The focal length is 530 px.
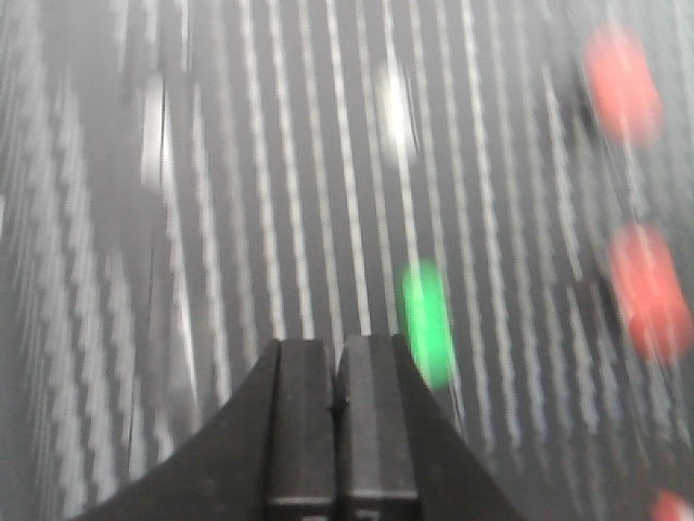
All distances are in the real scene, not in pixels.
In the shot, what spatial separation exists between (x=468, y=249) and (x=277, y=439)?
0.241m

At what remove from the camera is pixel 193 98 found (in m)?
0.292

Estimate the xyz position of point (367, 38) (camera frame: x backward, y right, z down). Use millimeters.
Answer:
(-304, 17, -113)

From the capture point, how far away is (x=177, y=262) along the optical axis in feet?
0.935

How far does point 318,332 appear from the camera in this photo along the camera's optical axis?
0.964ft

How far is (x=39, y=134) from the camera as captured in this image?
279 millimetres

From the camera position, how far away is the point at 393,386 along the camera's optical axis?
0.303 ft

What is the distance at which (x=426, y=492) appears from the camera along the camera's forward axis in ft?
0.225

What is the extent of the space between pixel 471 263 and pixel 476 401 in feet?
0.260

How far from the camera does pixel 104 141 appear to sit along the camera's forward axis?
11.23 inches

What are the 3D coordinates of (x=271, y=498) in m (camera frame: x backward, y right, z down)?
(-0.072, -0.009, 0.035)

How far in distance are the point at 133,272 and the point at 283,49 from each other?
0.482 ft

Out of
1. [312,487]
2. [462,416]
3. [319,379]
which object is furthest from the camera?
[462,416]

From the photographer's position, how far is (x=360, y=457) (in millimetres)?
77

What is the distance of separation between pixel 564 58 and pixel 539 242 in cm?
11.1

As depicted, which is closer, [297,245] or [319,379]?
[319,379]

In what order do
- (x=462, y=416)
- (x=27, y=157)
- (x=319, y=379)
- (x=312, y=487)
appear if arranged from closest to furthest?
1. (x=312, y=487)
2. (x=319, y=379)
3. (x=27, y=157)
4. (x=462, y=416)

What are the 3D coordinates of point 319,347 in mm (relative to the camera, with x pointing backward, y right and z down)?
(-107, -4, 22)

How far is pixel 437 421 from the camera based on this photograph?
8.5 centimetres

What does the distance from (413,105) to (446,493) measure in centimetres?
26.3

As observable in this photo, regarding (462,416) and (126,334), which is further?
(462,416)

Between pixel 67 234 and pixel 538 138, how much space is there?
268 mm
